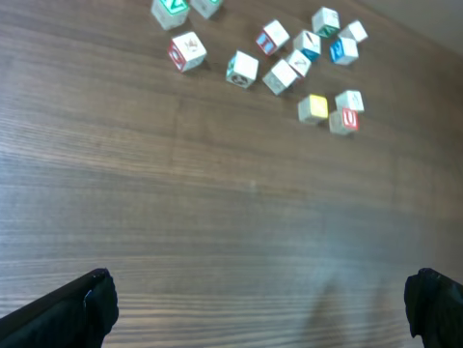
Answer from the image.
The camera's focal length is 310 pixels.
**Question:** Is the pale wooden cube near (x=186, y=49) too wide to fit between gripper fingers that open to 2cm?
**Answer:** Yes.

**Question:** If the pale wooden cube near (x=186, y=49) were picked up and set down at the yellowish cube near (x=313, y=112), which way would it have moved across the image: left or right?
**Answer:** Right.

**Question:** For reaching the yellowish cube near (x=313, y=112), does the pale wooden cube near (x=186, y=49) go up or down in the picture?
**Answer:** Down.

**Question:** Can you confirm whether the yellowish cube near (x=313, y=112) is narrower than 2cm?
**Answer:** No.

